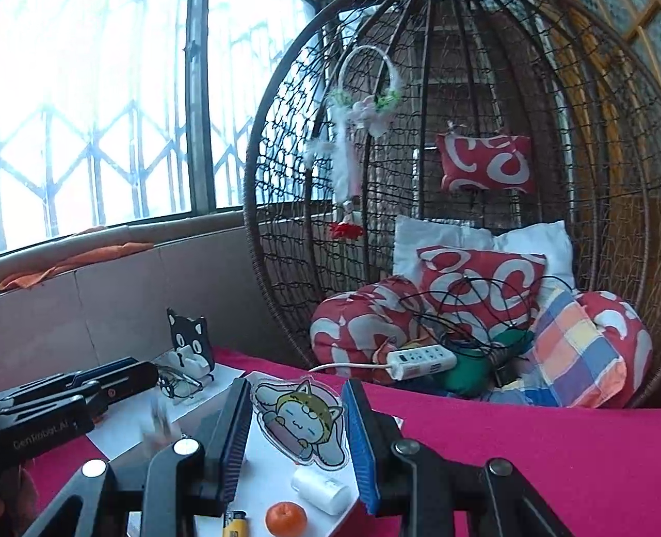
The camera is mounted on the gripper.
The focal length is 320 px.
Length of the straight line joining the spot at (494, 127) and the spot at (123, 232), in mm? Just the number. 972
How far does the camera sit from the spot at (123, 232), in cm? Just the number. 48.6
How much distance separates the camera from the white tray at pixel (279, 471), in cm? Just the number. 29.8
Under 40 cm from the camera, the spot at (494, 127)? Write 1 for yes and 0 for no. 0
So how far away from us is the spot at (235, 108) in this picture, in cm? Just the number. 94.3
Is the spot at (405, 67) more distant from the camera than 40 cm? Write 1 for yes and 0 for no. 1
